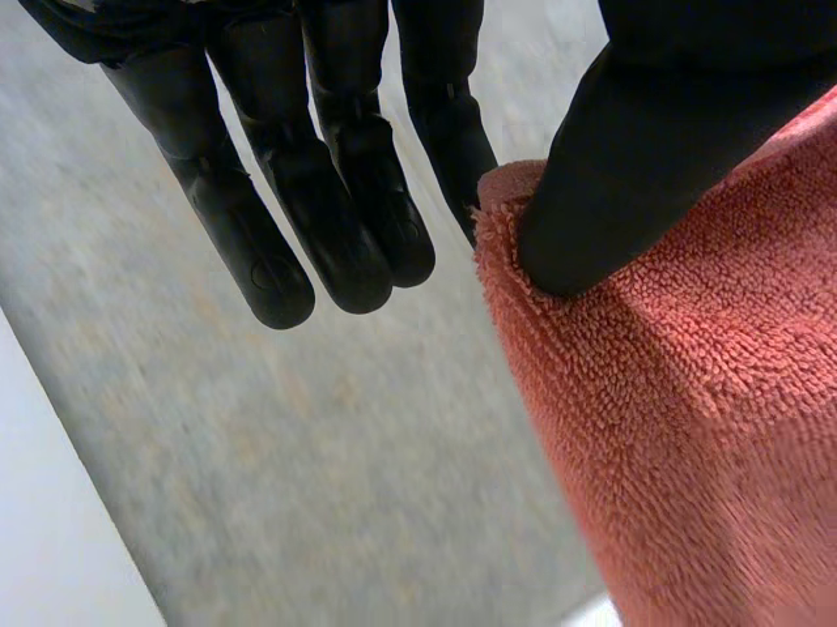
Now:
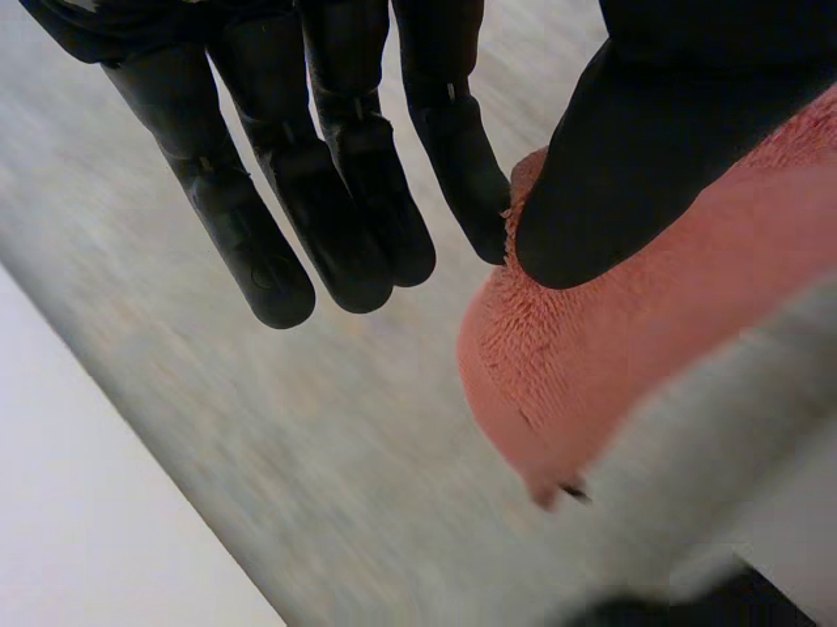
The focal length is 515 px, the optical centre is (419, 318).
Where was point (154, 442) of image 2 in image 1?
[93, 463]
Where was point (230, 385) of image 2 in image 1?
[179, 427]
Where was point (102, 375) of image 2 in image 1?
[55, 390]
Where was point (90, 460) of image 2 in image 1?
[28, 474]
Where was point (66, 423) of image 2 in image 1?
[11, 434]
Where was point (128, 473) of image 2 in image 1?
[62, 491]
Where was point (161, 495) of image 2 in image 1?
[89, 516]
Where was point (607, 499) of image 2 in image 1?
[478, 588]
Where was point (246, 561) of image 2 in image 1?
[156, 588]
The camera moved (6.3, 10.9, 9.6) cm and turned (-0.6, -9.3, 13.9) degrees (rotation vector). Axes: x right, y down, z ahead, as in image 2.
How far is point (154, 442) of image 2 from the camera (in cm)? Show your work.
Same point in image 1: (93, 463)
Lens distortion: small
Without the rotation = (93, 463) rotated by (0.6, 9.3, -13.9) degrees = (239, 505)
Parallax in x = 239 - 154 = 85 px
Pixels from centre = 239 - 419 = -180 px
Depth = (focal length * move right - pixels from centre * move ahead) / parallax = (515 * 6.3 - (-180) * 9.6) / 85 = (3244.5 - (-1728)) / 85 = 4972.5 / 85 = 58.5 cm
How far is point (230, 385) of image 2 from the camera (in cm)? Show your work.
Same point in image 1: (179, 427)
Lens distortion: small
Without the rotation = (179, 427) rotated by (0.6, 9.3, -13.9) degrees = (304, 457)
Parallax in x = 304 - 230 = 74 px
Pixels from centre = 304 - 419 = -115 px
Depth = (focal length * move right - pixels from centre * move ahead) / parallax = (515 * 6.3 - (-115) * 9.6) / 74 = (3244.5 - (-1104)) / 74 = 4348.5 / 74 = 58.8 cm
